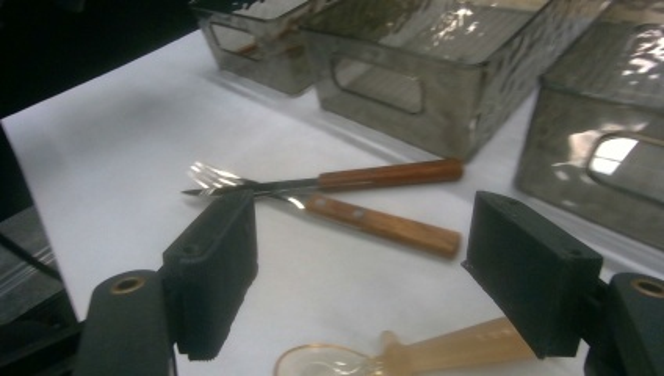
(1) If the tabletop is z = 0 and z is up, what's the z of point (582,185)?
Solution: Its height is 2.8 centimetres.
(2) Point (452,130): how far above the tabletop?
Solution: It's 2.9 centimetres up.
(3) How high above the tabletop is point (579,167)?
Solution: It's 3.8 centimetres up.
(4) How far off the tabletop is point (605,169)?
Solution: It's 4.2 centimetres up.
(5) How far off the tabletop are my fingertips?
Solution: The tips are 9.2 centimetres up.
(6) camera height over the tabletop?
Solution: It's 17.9 centimetres up.
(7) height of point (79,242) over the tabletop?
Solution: It's 0.0 centimetres up.
